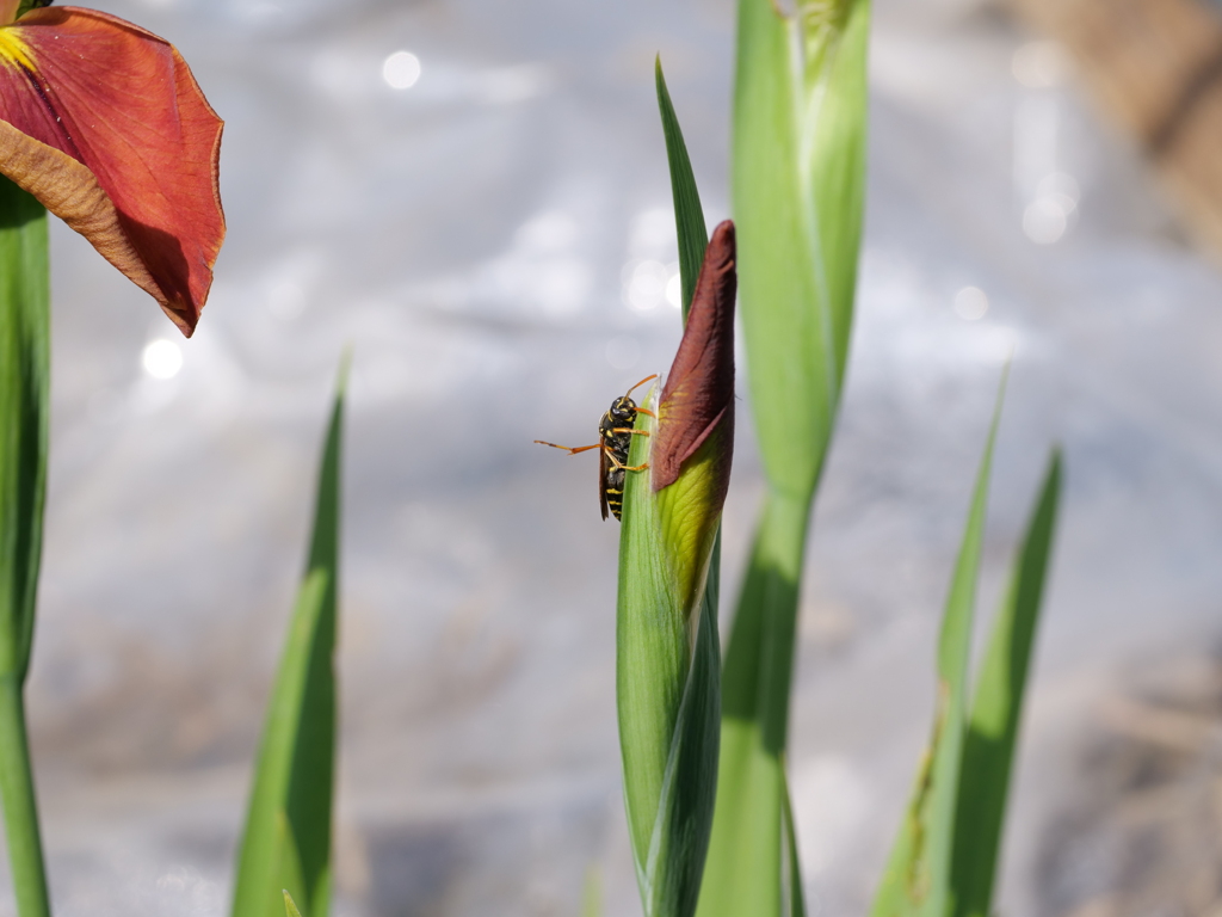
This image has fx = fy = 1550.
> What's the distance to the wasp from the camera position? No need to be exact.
0.21 m.
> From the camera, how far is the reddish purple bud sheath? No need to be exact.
0.18 m.
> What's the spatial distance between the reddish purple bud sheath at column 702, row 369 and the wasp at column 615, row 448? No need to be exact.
0.04 m.
